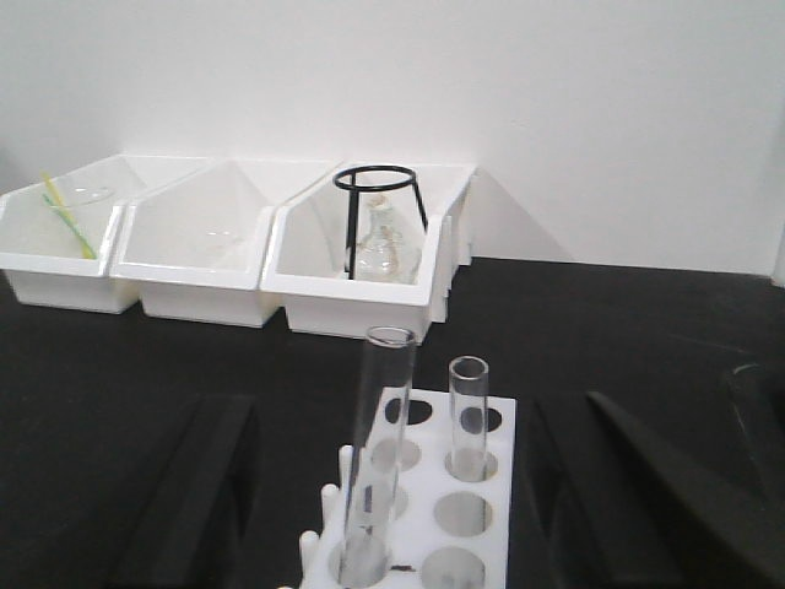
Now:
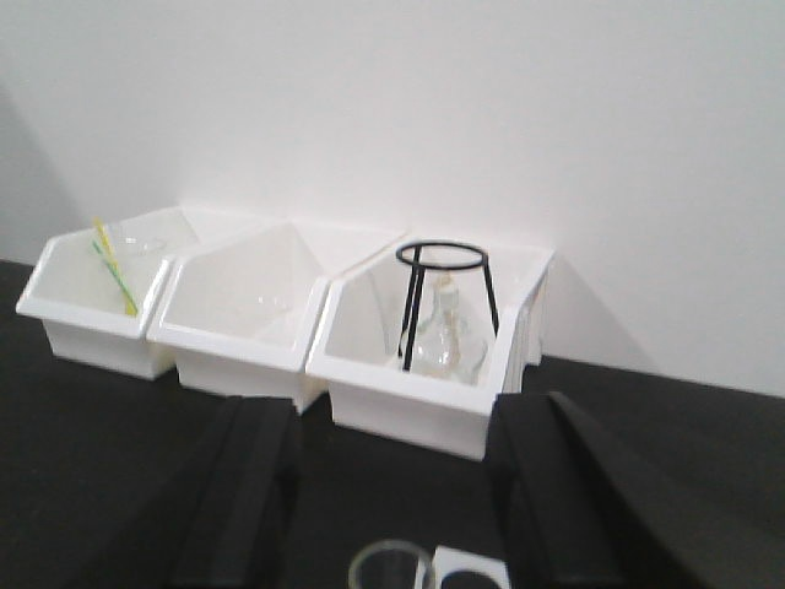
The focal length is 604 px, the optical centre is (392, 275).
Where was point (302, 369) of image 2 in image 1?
[257, 288]
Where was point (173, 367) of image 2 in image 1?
[137, 300]
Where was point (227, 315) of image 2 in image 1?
[182, 250]
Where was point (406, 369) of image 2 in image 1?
[351, 279]
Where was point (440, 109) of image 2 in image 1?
[361, 38]
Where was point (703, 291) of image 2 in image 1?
[604, 187]
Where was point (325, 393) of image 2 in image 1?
[281, 307]
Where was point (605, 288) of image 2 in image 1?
[522, 193]
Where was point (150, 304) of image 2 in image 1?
[108, 247]
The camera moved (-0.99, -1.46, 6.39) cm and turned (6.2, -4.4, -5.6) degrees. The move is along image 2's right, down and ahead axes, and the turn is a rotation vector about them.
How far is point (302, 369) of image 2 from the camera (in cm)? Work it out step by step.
Same point in image 1: (257, 288)
Lens distortion: small
Corrected for the turn = (257, 288) rotated by (-6.2, 4.4, 5.6) degrees = (300, 342)
Disparity in y = 342 - 369 = -27 px
Pixels from centre = 342 - 275 = 67 px
Depth = (focal length · move down - pixels from centre · move ahead) / disparity = (604 · (-1.46) - 67 · 6.39) / (-27) = (-881.84 - 428.13) / (-27) = -1309.97 / (-27) = 48.5 cm
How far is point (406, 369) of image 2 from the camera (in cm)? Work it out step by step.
Same point in image 1: (351, 279)
Lens distortion: small
Corrected for the turn = (351, 279) rotated by (-6.2, 4.4, 5.6) degrees = (394, 343)
Disparity in y = 343 - 369 = -26 px
Pixels from centre = 343 - 275 = 68 px
Depth = (focal length · move down - pixels from centre · move ahead) / disparity = (604 · (-1.46) - 68 · 6.39) / (-26) = (-881.84 - 434.52) / (-26) = -1316.36 / (-26) = 50.6 cm
